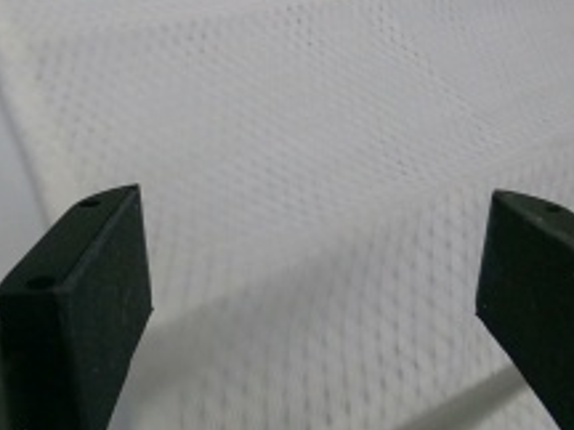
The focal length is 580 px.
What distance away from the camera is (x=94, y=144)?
0.708ft

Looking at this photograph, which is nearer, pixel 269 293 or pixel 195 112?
pixel 269 293

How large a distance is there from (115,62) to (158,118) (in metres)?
0.04

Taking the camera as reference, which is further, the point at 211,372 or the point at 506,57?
the point at 506,57

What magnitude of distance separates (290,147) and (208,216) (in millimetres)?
51

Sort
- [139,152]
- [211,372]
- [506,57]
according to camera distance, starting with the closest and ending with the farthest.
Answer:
[211,372]
[139,152]
[506,57]

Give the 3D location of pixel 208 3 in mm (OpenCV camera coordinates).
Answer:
(-38, -101, 282)

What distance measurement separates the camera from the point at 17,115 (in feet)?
0.71

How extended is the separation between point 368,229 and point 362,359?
0.179 ft

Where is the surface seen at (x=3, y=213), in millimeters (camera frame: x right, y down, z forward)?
(-94, 0, 190)

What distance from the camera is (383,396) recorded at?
7.25 inches

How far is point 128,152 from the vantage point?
218 mm

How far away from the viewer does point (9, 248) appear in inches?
7.20

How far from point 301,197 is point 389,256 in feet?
0.13

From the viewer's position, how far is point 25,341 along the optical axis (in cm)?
7.5

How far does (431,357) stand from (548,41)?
22.7 cm

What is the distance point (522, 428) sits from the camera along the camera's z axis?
0.620ft

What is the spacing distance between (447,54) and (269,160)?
0.13 meters

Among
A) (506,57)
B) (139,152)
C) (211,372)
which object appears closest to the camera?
(211,372)

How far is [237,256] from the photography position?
20.2 centimetres

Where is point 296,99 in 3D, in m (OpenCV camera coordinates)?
(0.004, -0.051, 0.258)

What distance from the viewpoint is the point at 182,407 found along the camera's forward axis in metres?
0.17

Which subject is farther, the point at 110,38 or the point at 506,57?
the point at 506,57
